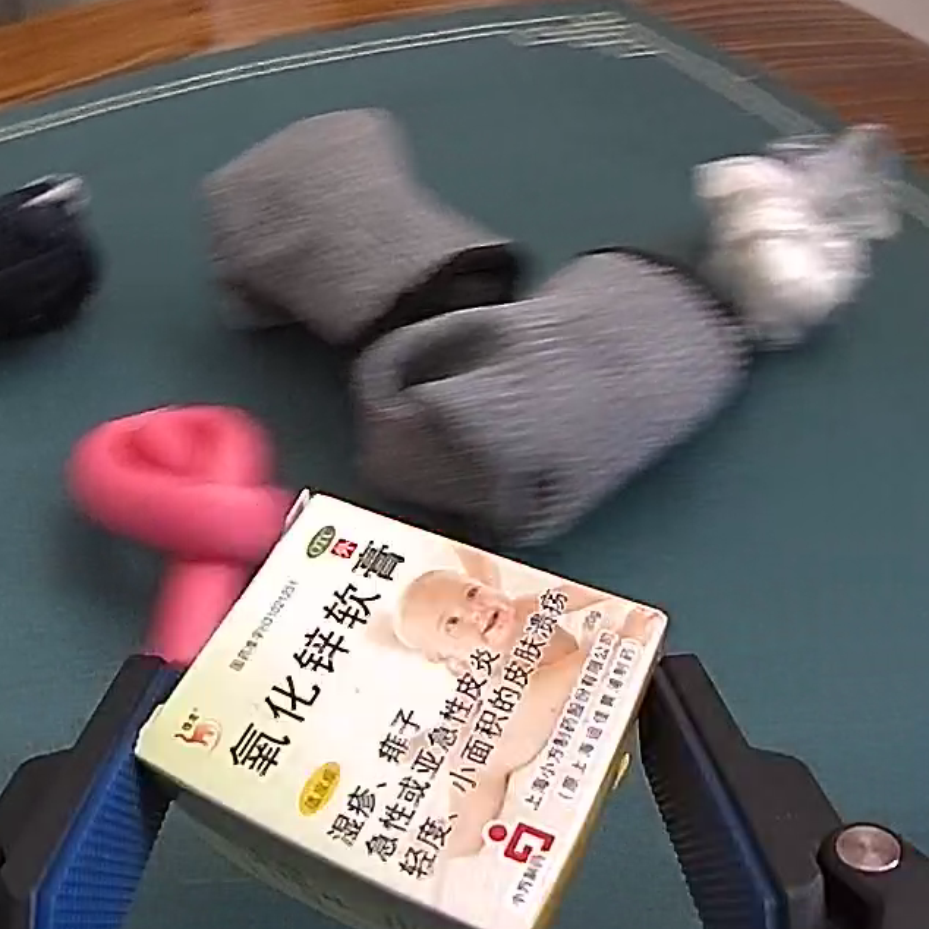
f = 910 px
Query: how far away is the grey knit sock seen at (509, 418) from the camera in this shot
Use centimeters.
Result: 19.3
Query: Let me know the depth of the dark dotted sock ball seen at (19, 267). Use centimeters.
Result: 25.5
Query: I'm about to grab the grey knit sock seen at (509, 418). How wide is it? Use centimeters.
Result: 5.0
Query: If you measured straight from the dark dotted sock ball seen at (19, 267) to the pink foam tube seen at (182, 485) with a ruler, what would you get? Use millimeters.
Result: 110
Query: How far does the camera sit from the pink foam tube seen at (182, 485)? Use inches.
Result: 7.7
